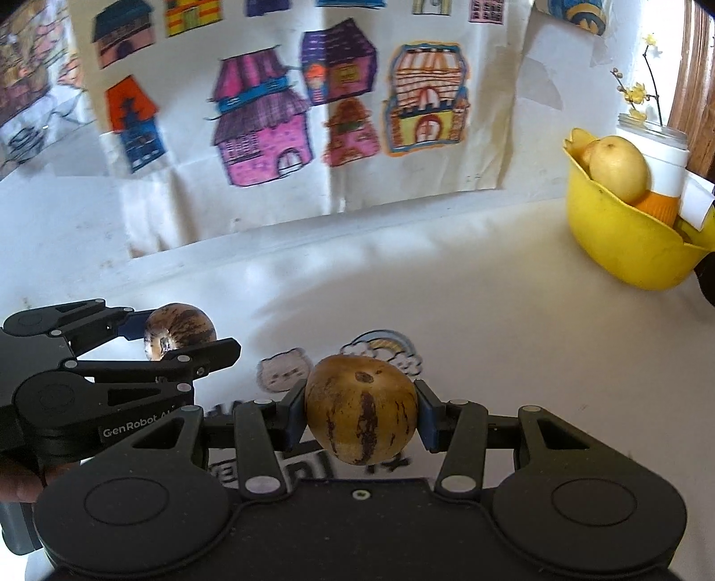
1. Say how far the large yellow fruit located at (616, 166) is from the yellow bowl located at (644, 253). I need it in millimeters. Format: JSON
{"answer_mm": 85}
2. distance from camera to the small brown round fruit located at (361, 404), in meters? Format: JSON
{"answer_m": 0.109}
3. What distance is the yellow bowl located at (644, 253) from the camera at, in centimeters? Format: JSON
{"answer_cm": 21.4}
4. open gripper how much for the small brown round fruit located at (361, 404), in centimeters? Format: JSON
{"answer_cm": 4.0}
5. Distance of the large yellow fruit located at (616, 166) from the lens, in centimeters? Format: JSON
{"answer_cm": 18.7}
